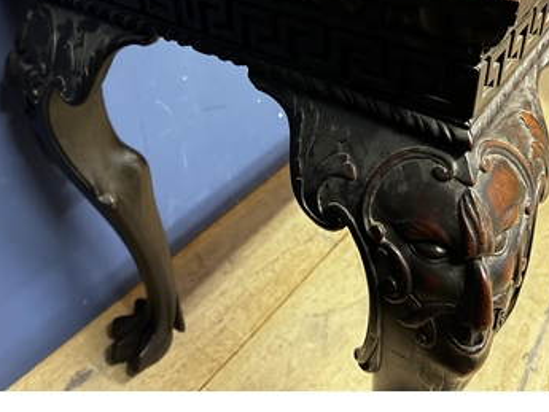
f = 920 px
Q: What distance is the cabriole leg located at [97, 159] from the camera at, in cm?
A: 129.6 centimetres
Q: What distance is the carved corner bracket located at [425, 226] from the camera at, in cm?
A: 93.2 centimetres
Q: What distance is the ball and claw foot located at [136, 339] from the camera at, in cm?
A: 147.3 centimetres
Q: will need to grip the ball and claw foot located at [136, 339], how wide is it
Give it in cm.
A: 10.2 centimetres
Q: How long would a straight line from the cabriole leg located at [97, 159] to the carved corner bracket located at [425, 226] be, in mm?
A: 547 millimetres
